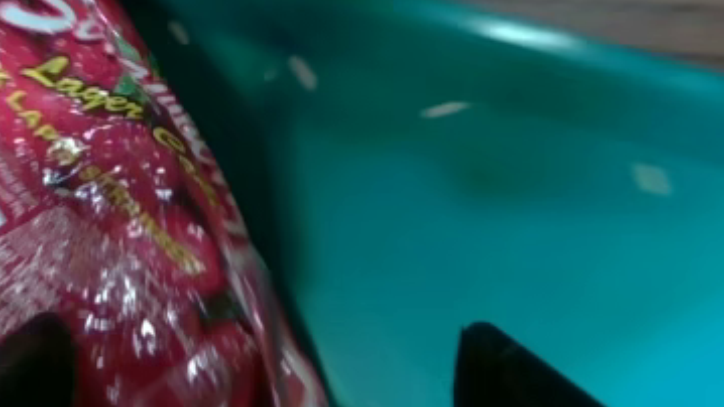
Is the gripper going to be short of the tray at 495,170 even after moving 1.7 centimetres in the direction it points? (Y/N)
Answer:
Y.
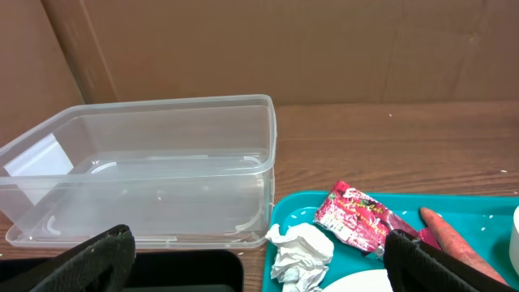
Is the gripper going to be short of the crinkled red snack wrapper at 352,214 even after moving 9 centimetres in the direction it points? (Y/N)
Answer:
Y.
